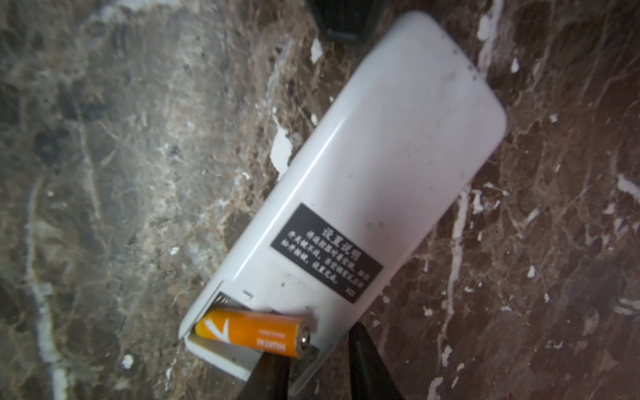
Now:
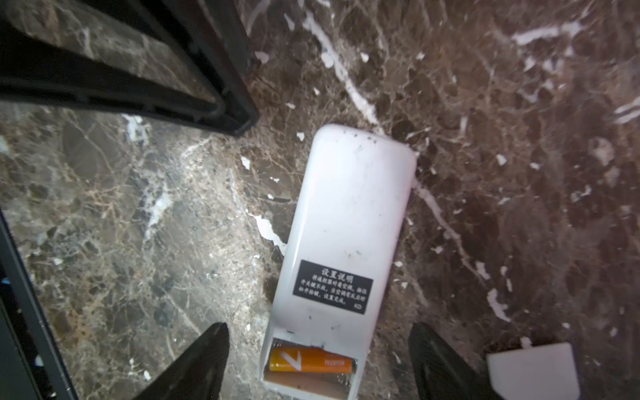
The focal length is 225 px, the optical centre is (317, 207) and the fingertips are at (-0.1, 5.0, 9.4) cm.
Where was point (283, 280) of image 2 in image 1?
[261, 219]
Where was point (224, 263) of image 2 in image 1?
[198, 149]
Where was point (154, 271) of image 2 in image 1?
[81, 75]
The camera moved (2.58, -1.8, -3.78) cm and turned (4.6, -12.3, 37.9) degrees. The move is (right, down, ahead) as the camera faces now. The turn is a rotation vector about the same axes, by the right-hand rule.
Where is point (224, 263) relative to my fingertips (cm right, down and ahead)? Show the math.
In image 1: (198, 149)
Lens distortion: small, but non-square pixels can throw off triangulation
Depth ≈ 12.8 cm
Right of the camera ≈ -5.3 cm
Down from the camera ≈ 3.0 cm
Offset = (right, down, depth) − fingertips = (-5.3, 3.0, 12.8) − (-0.1, 5.0, 9.4) = (-5.2, -2.0, 3.4) cm
Between the fingers? no
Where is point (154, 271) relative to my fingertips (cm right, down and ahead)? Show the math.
In image 1: (81, 75)
Lens distortion: small, but non-square pixels can throw off triangulation
Depth ≈ 12.7 cm
Right of the camera ≈ -9.2 cm
Down from the camera ≈ 3.4 cm
Offset = (right, down, depth) − fingertips = (-9.2, 3.4, 12.7) − (-0.1, 5.0, 9.4) = (-9.1, -1.6, 3.3) cm
Between the fingers? no
